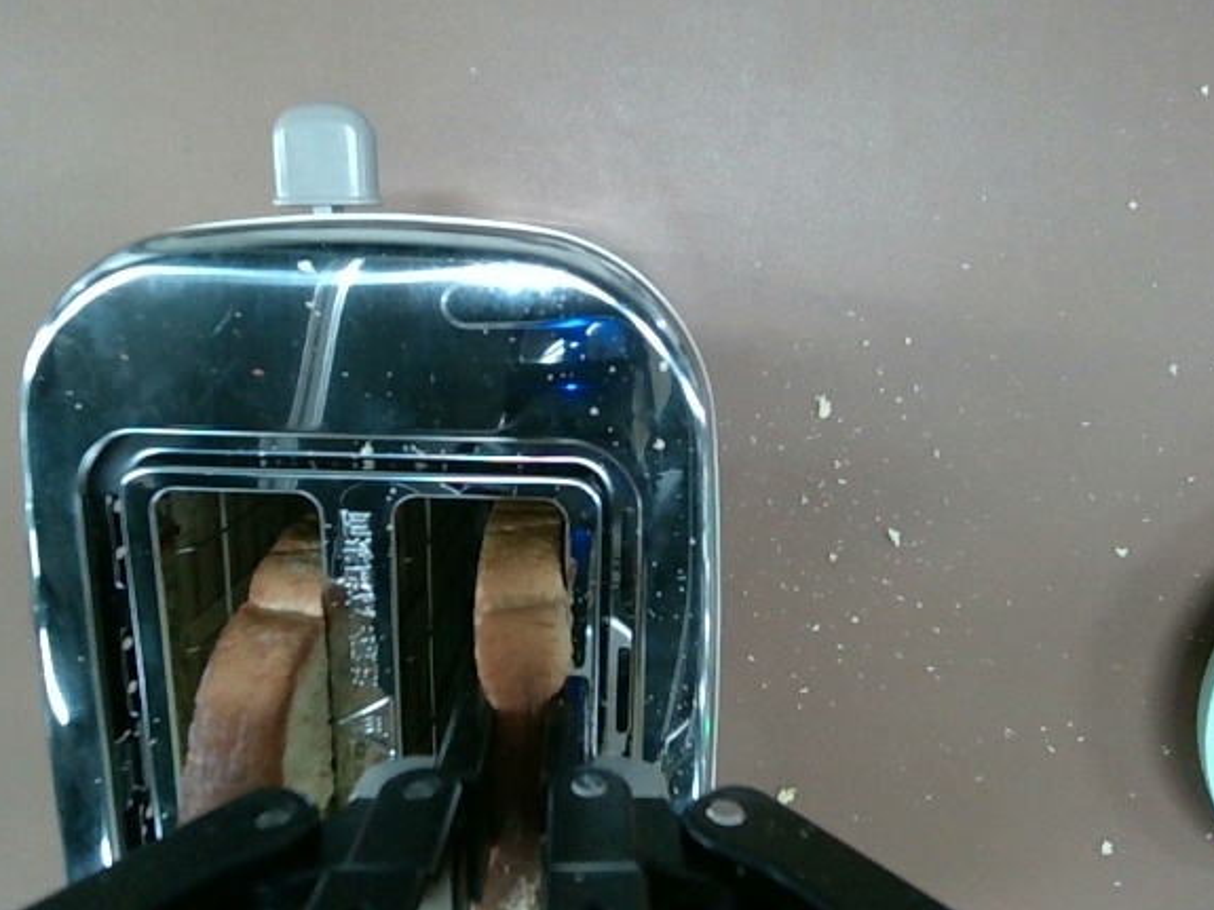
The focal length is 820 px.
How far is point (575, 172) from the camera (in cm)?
32.6
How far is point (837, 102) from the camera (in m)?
0.32
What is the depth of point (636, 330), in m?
0.16
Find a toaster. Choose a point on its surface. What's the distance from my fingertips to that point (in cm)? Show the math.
Where the fingertips would meet: pixel (523, 723), depth: about 16.4 cm
Toaster: pixel (372, 374), depth: about 16.0 cm
Ahead = object depth - fingertip depth = 16.0 - 16.4 = -0.4 cm
Right of the fingertips: about -2.9 cm
Down from the fingertips: about -7.0 cm
Distance = sqrt(ahead^2 + right^2 + down^2) = sqrt((-0.4)^2 + (-2.9)^2 + (-7.0)^2) = 7.6 cm
